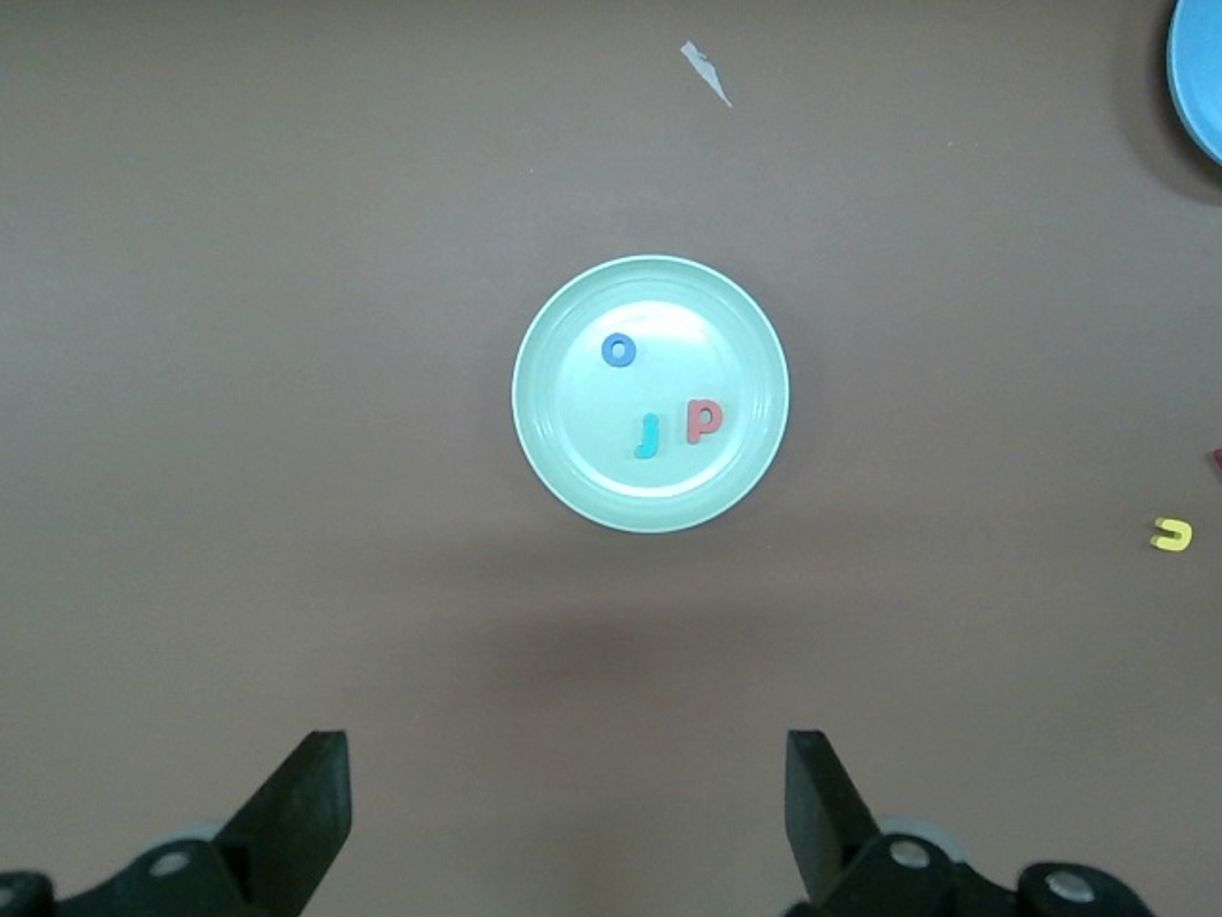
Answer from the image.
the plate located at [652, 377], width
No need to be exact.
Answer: about 8 inches
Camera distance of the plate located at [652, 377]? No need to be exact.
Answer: about 22 inches
